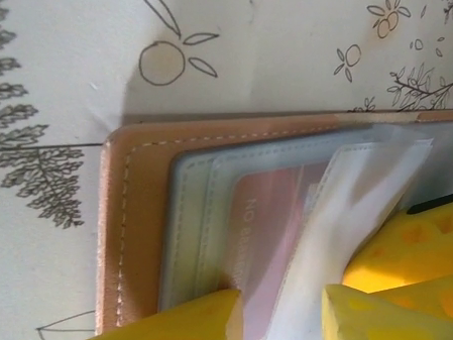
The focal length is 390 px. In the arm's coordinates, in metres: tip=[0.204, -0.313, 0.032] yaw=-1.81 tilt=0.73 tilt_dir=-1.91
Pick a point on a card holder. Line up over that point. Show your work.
Card holder: pixel (135, 213)
Going straight down, the gripper lands at: (250, 278)
Offset right in the picture ≈ -0.023 m
Offset up in the picture ≈ 0.031 m
Picture right, in the arm's axes = (cos(yaw), sin(yaw)) = (cos(-1.81), sin(-1.81)) = (-0.237, -0.972)
Picture up, in the arm's axes = (-sin(yaw), cos(yaw)) = (0.972, -0.237)
Move = offset right * picture right + offset up * picture up = -0.023 * (-0.237, -0.972) + 0.031 * (0.972, -0.237) = (0.036, 0.015) m
Goal = tip + move = (0.204, -0.313) + (0.036, 0.015) = (0.240, -0.298) m
Length of the move = sqrt(0.036^2 + 0.015^2) = 0.039 m
Already lined up (within 0.02 m)? 0.039 >= 0.02, so no
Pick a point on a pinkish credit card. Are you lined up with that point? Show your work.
Pinkish credit card: pixel (261, 222)
Going straight down, the gripper lands at: (250, 278)
Offset right in the picture ≈ 0.004 m
Offset up in the picture ≈ 0.015 m
Picture right, in the arm's axes = (cos(yaw), sin(yaw)) = (cos(-1.81), sin(-1.81)) = (-0.237, -0.972)
Picture up, in the arm's axes = (-sin(yaw), cos(yaw)) = (0.972, -0.237)
Move = offset right * picture right + offset up * picture up = 0.004 * (-0.237, -0.972) + 0.015 * (0.972, -0.237) = (0.014, -0.007) m
Goal = tip + move = (0.204, -0.313) + (0.014, -0.007) = (0.218, -0.320) m
Length of the move = sqrt(0.014^2 + (-0.007)^2) = 0.016 m
Lined up (within 0.02 m)? 0.016 < 0.02, so yes
